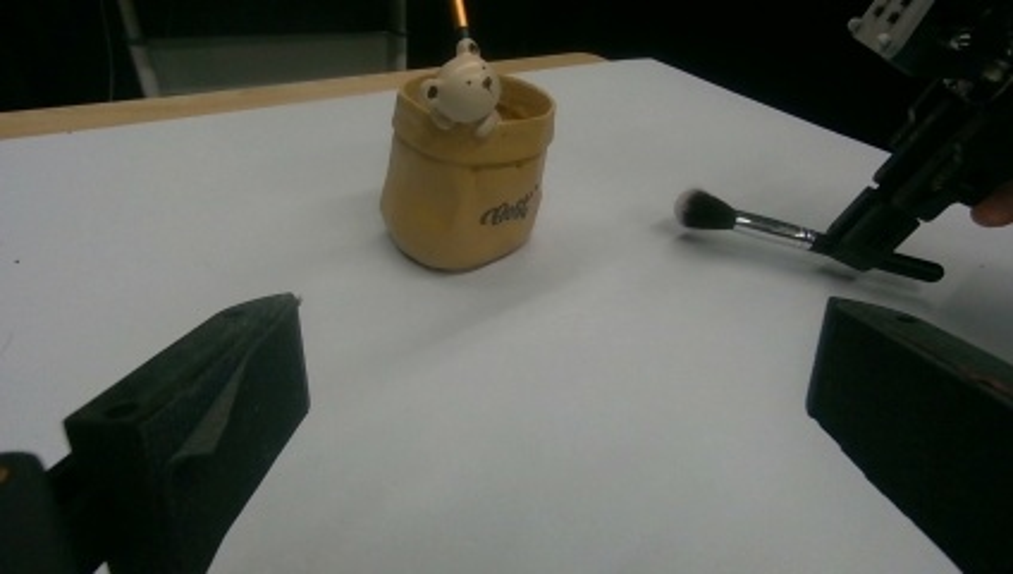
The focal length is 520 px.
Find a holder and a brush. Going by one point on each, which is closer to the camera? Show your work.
Holder: pixel (467, 180), depth ~ 23.1 cm
Brush: pixel (729, 218), depth ~ 30.4 cm
Comparison: 23.1 < 30.4
Closer to the camera: holder
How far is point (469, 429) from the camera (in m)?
0.192
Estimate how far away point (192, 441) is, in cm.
6.0
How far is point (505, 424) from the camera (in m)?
0.196
